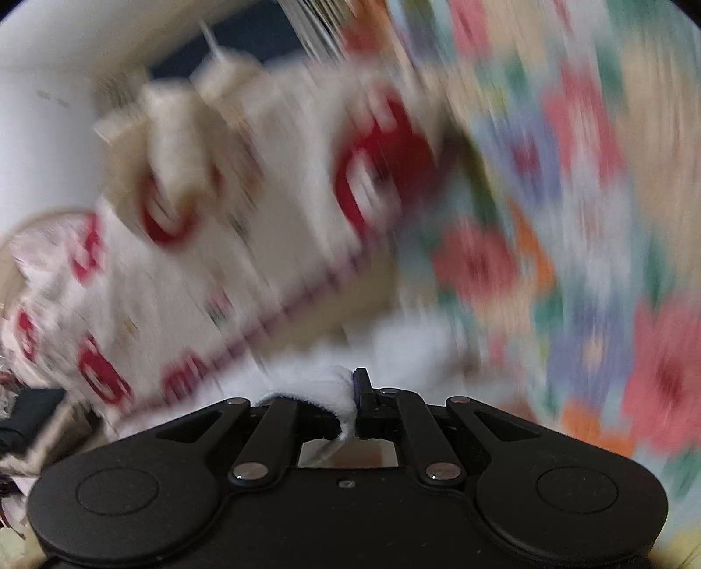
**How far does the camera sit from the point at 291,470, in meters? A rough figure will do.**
about 0.06 meters

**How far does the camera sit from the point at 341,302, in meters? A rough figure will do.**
about 0.66 meters

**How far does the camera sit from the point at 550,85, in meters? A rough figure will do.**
about 0.27 meters

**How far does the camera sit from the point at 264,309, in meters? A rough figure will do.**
about 0.67 meters

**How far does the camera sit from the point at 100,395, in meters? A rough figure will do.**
about 0.81 meters

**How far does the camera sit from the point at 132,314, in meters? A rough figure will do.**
about 0.70 meters

